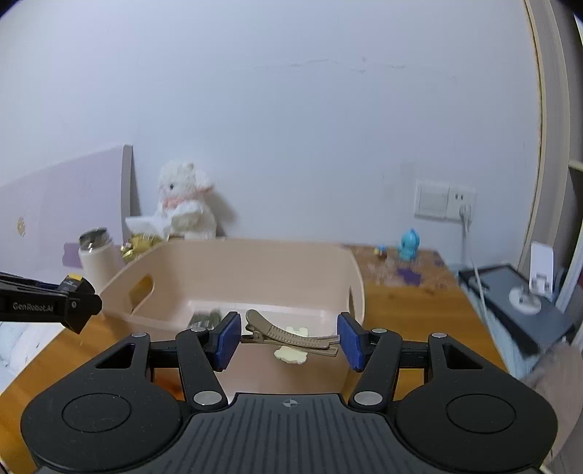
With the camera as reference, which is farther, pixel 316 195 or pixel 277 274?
pixel 316 195

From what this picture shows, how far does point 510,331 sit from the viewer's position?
16.34 inches

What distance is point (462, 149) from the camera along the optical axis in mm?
529

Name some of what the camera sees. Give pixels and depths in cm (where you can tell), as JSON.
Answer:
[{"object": "blue figurine", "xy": [410, 244], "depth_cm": 57.2}, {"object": "tan hair clip", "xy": [291, 337]}]

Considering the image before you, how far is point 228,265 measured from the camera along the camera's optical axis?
0.407 meters

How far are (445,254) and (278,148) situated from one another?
0.508 metres

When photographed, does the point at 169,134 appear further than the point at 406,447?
Yes

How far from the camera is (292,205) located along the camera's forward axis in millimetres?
661

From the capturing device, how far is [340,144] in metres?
0.582

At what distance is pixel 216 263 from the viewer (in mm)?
408

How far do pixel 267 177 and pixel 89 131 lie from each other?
64.3 cm

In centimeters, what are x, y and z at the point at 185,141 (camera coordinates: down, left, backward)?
(-29.9, 27.8, -62.6)

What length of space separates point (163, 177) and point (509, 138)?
0.879 m

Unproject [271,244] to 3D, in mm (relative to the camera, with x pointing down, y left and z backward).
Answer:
(-16, 29, -390)

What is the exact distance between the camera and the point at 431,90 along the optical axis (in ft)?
1.592

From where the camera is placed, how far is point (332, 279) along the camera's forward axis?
0.386 metres

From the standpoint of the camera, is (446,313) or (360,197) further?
(360,197)

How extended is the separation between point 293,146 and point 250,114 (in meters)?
0.133
